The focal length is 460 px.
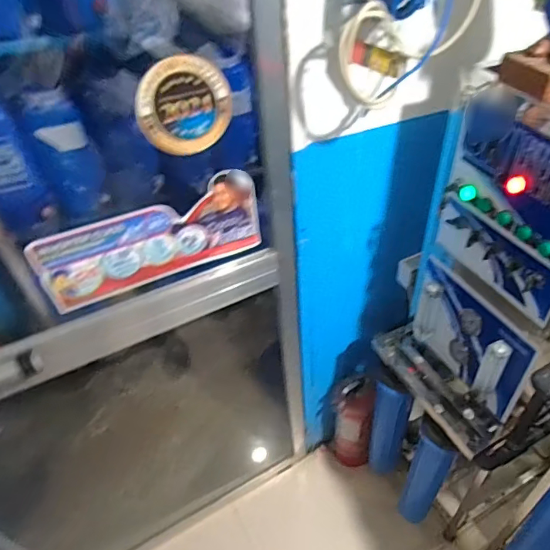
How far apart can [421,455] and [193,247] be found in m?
0.76

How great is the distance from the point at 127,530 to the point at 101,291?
47.69 inches

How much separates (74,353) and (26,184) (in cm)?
81.0

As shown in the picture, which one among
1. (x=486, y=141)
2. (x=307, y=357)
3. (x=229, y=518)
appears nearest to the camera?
(x=486, y=141)

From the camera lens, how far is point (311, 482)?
1593mm

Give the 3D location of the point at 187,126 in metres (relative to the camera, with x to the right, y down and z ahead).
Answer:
(-0.134, -0.235, 0.815)

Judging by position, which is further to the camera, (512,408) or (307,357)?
(307,357)

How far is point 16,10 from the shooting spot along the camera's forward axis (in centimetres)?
137.6

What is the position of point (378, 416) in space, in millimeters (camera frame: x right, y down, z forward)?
(309, 424, 1316)

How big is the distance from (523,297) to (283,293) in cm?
54.8

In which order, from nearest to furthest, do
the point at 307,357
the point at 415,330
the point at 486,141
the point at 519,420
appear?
the point at 486,141 < the point at 519,420 < the point at 415,330 < the point at 307,357

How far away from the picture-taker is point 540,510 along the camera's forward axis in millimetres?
871

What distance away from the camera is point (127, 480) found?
1775mm

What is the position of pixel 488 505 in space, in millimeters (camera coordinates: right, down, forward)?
(790, 857, 1550)

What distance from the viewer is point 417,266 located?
1.12 m

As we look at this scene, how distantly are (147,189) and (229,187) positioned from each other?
909 mm

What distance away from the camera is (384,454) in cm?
137.3

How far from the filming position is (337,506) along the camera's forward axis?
4.923 feet

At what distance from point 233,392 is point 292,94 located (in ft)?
4.48

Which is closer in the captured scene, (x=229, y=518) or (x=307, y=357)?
(x=307, y=357)

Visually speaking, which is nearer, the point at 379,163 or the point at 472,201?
the point at 472,201

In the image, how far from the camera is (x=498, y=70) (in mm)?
798

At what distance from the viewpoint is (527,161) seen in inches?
29.23
